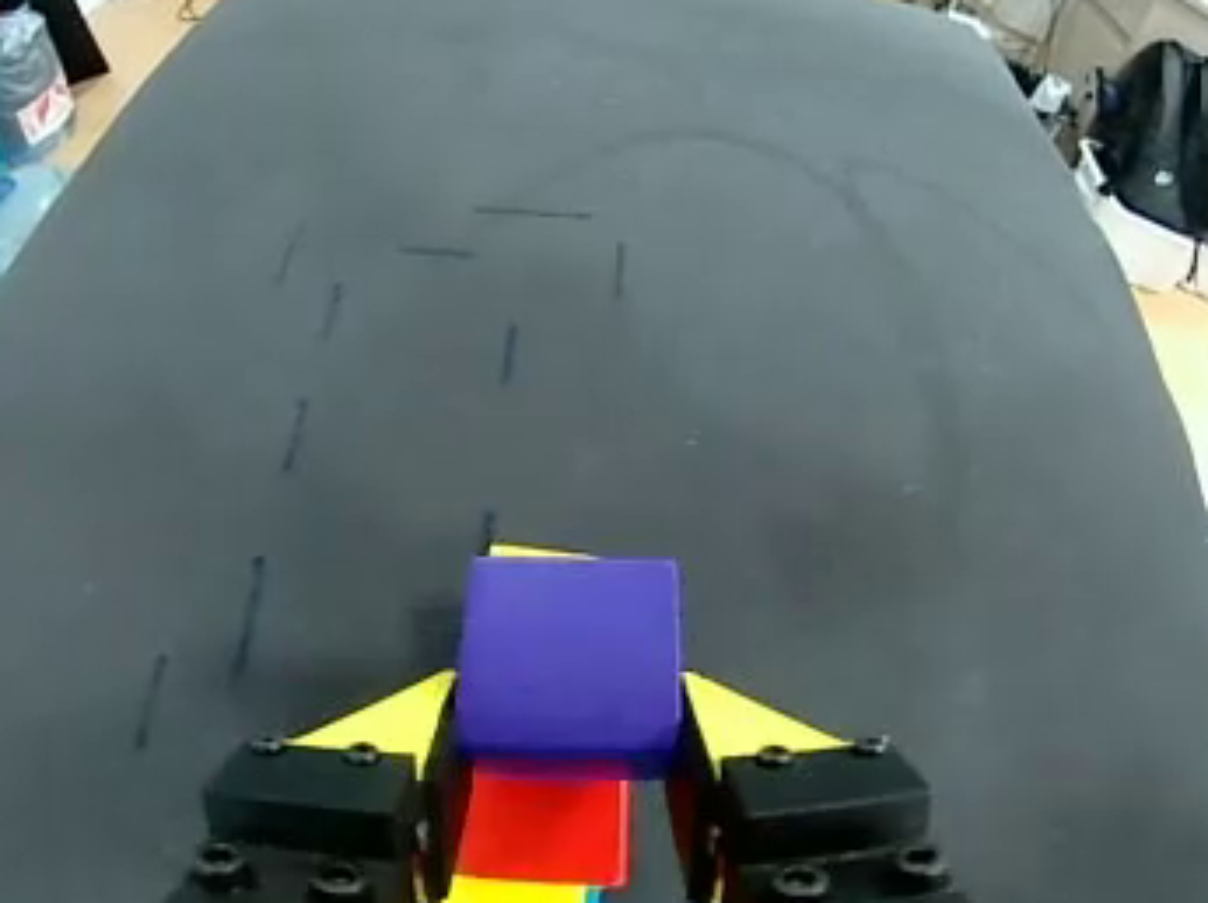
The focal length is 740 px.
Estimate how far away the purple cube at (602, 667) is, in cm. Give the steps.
True span ≈ 3.2 cm
Edge pixels: (460, 664), (681, 669)
Span in pixels = √((681 - 460)² + (669 - 664)²) = 221 px
Distance from the camera = focal length × true span / span in pixels = 740 × 3.2 / 221 = 10.7 cm
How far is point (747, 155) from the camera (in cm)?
40.7
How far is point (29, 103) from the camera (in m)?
1.399
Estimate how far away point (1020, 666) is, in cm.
24.7
